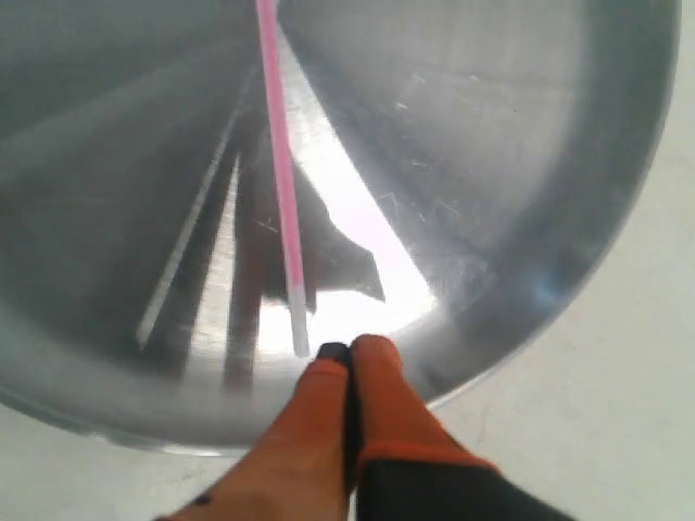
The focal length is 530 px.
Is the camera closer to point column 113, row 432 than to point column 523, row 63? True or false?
True.

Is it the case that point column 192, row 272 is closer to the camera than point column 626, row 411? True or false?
True.

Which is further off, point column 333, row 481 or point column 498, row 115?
Point column 498, row 115 is further.

